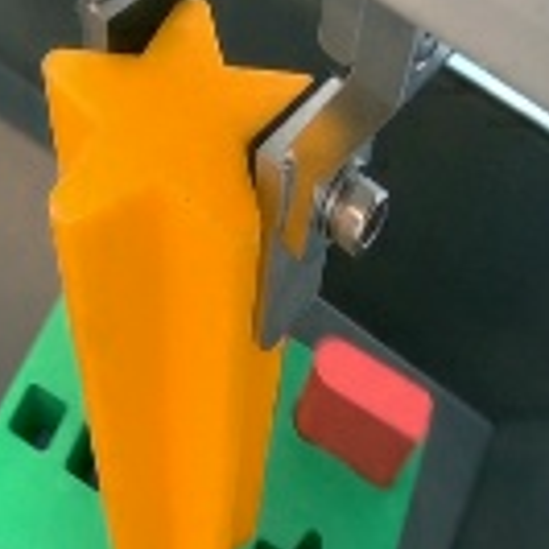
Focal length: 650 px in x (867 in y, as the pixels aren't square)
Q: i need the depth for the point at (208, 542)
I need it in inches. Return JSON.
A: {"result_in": 7.5}
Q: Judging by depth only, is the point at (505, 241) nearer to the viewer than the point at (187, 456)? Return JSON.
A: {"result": false}
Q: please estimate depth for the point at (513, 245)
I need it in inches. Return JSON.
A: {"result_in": 16.4}
